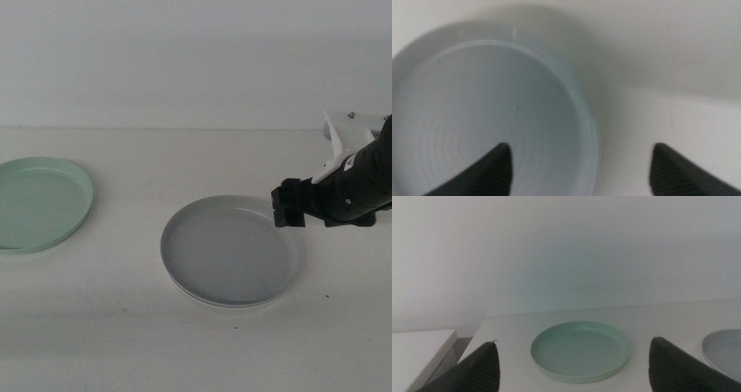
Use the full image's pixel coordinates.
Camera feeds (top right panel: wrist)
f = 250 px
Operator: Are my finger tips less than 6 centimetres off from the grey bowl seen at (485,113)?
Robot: Nope.
